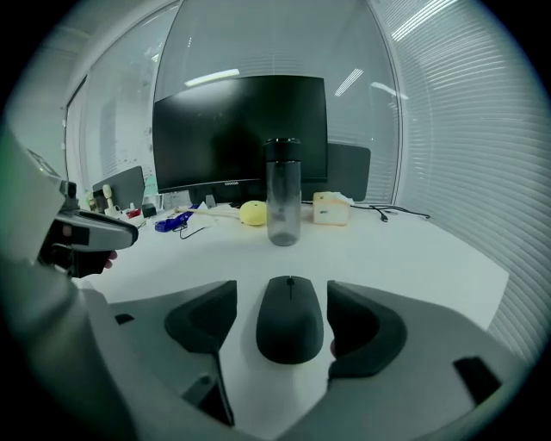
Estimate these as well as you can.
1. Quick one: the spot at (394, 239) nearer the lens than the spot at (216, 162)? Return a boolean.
True
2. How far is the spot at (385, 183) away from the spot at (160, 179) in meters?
1.004
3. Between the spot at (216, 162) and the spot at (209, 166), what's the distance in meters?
0.027
